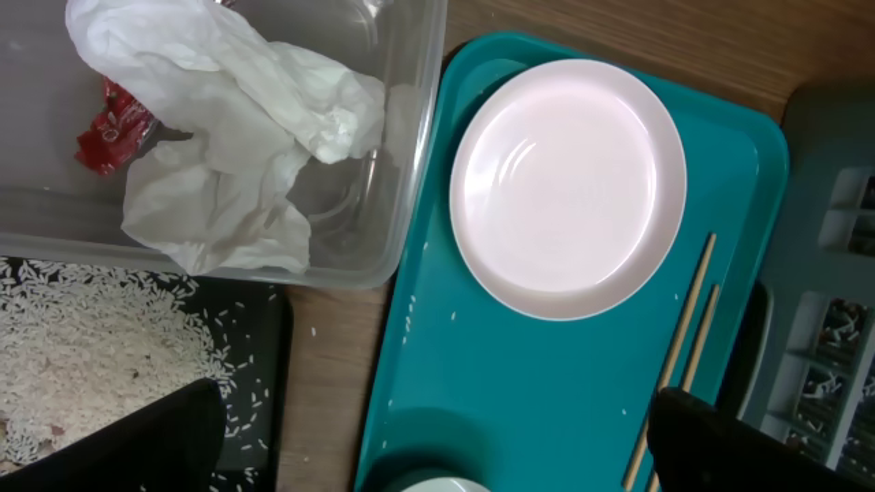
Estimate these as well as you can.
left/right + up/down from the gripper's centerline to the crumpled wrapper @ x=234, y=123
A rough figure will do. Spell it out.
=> Left by eleven centimetres, then up by three centimetres
